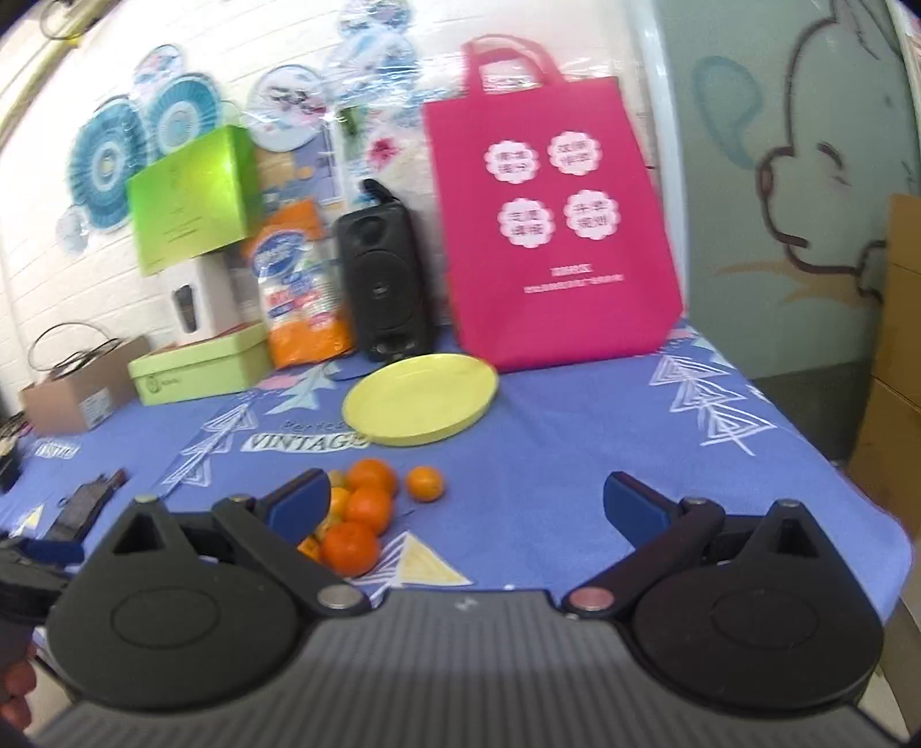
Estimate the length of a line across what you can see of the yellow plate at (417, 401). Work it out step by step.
Actual size ≈ 18.5 cm
Edges: (343, 415), (497, 385)
Size in the image = sqrt((497 - 343)^2 + (415 - 385)^2) = 157 px
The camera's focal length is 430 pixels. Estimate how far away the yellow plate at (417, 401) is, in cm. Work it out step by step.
Distance = focal length * actual size / size in the image = 430 * 18.5 / 157 = 50.7 cm
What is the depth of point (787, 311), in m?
0.711
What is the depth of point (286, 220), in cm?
68.4
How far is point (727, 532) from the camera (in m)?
0.073
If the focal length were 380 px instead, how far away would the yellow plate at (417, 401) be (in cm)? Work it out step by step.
Distance = focal length * actual size / size in the image = 380 * 18.5 / 157 = 44.8 cm
